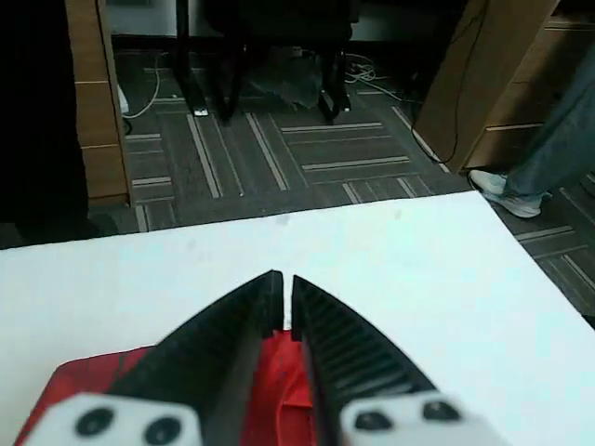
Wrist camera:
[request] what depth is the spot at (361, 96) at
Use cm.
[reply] approx. 190.2 centimetres
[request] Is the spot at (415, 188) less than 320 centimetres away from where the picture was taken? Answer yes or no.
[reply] yes
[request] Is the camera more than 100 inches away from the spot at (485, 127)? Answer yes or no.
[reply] no
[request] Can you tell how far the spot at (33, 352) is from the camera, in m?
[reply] approx. 0.261 metres
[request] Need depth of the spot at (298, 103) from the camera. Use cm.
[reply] approx. 173.9 centimetres
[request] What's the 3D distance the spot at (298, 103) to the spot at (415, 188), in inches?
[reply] approx. 23.6 inches
